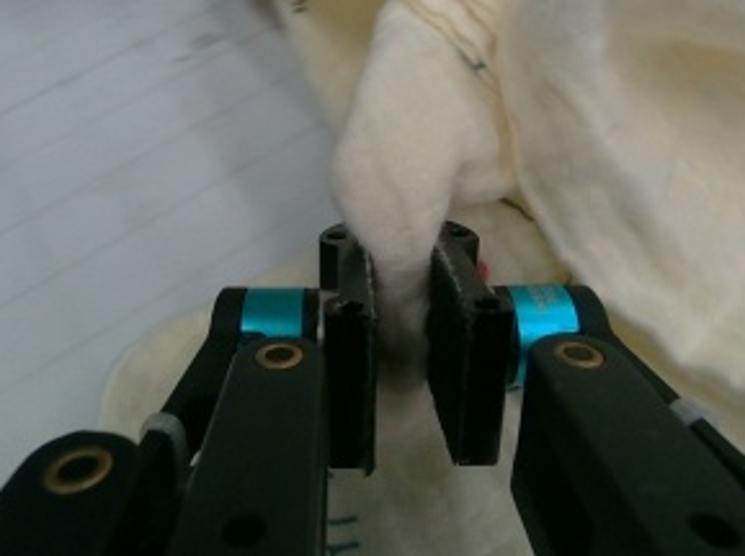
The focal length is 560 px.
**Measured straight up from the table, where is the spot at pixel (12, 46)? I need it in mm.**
0 millimetres

